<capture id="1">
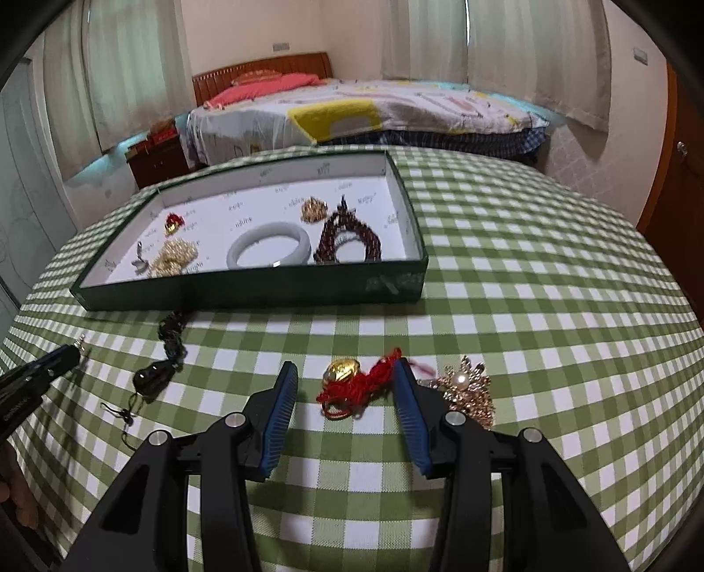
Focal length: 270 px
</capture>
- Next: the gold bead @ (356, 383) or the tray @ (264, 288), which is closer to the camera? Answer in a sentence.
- It looks like the gold bead is nearer.
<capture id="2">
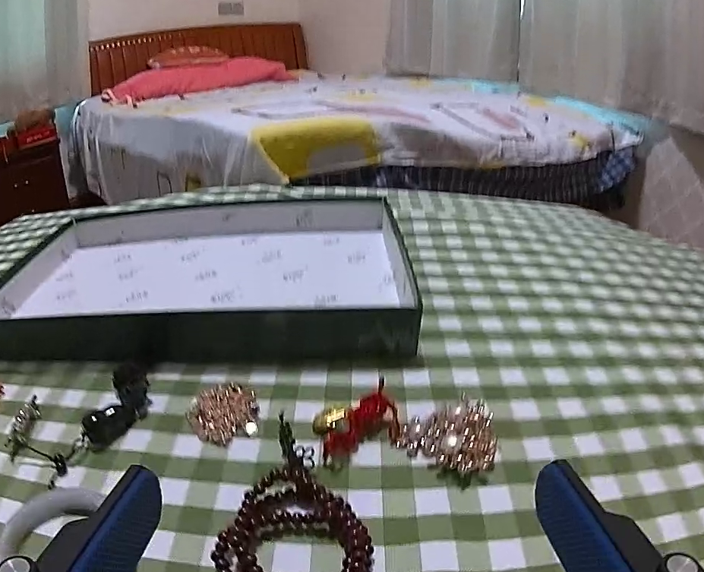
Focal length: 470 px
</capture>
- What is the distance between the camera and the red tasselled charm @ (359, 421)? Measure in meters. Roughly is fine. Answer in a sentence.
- I'd say 0.21 m.
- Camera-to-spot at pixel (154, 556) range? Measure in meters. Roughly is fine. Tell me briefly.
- Somewhere near 0.15 m.
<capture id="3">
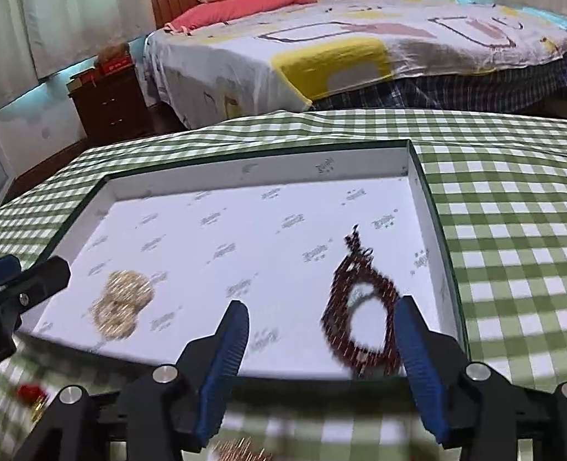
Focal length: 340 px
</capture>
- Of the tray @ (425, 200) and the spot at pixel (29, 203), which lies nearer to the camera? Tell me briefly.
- The tray @ (425, 200).
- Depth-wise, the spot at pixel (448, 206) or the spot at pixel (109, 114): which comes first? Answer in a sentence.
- The spot at pixel (448, 206) is closest.
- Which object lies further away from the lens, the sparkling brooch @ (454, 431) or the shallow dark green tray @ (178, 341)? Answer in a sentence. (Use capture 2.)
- The shallow dark green tray is more distant.
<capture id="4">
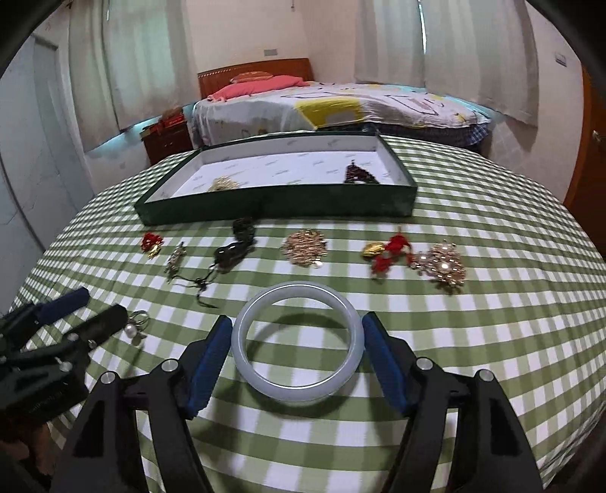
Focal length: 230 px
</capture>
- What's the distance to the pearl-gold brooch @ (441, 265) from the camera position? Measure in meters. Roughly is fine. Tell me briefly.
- Depth: 0.15 m.
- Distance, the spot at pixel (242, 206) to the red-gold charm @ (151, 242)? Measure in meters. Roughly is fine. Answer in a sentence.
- It's about 0.11 m.
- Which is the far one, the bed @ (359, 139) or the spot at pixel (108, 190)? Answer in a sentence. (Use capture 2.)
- The spot at pixel (108, 190) is further.
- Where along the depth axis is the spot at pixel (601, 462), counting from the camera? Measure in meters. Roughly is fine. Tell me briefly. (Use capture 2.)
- Depth: 0.19 m.
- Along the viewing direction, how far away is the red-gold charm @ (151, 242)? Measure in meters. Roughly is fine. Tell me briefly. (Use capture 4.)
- Somewhere near 0.22 m.
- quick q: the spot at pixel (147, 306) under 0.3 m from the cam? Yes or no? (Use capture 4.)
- yes
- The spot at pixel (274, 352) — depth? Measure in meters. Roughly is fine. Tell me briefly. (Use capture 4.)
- Estimated at 0.13 m.
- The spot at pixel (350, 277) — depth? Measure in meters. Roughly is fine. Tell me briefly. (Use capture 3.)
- Somewhere near 0.21 m.
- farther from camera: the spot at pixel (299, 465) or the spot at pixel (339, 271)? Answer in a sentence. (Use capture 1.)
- The spot at pixel (339, 271) is further.
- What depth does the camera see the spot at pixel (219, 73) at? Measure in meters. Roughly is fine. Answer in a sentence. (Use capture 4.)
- Its depth is about 1.76 m.
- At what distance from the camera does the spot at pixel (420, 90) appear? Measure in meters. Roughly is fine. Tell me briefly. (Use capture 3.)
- Around 0.58 m.
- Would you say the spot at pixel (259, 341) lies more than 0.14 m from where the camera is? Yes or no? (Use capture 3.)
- yes
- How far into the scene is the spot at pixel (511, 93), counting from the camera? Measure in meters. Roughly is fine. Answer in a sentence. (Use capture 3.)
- The depth is 0.74 m.
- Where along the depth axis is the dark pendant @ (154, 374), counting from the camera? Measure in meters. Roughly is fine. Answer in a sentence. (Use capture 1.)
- Its depth is about 0.13 m.
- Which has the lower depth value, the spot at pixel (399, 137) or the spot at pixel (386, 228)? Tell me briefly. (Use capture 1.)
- Closer: the spot at pixel (386, 228)
